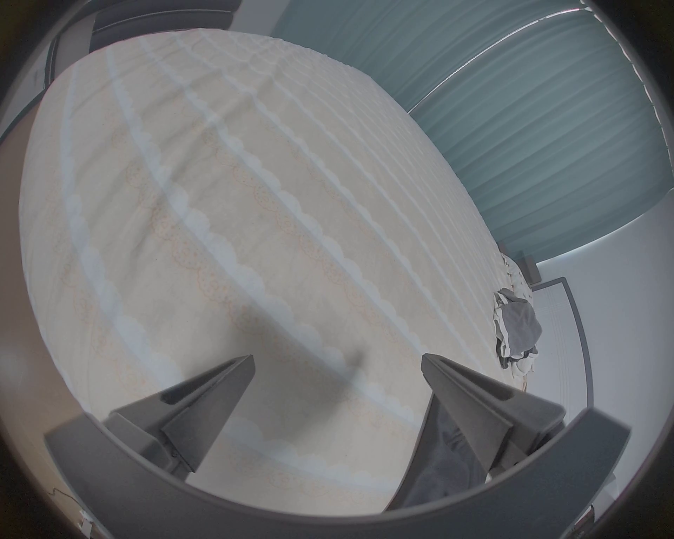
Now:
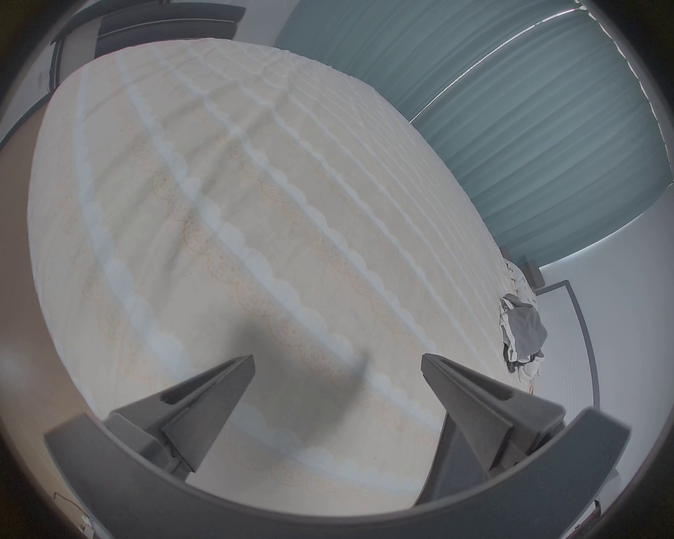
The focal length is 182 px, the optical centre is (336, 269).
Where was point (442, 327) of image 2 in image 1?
[428, 320]
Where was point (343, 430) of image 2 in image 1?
[309, 424]
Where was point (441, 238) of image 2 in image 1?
[432, 228]
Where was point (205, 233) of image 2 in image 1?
[171, 219]
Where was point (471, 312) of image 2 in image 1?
[462, 305]
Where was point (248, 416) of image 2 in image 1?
hidden
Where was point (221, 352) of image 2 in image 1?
[181, 337]
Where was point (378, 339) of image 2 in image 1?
[352, 331]
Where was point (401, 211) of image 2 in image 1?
[387, 199]
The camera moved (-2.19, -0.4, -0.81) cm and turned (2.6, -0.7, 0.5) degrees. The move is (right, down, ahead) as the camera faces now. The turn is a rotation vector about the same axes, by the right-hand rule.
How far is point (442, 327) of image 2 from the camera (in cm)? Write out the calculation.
Match in image 1: (428, 320)
Lens distortion: too large to triangulate
Estimated depth ≈ 22.5 cm
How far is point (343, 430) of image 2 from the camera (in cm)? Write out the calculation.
Match in image 1: (309, 424)
Lens distortion: too large to triangulate
Estimated depth ≈ 10.7 cm
